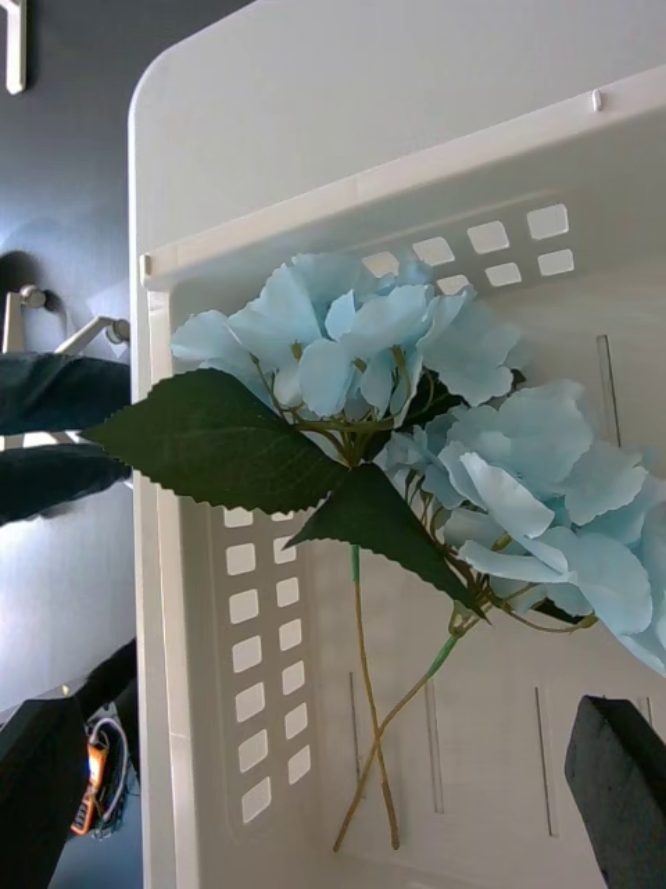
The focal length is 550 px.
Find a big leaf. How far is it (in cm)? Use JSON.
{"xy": [204, 436], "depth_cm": 22.1}
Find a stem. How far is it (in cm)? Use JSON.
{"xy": [391, 820], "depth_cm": 30.9}
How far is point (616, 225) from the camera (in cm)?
23.2
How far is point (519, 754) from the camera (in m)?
0.282
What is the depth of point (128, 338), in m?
1.398
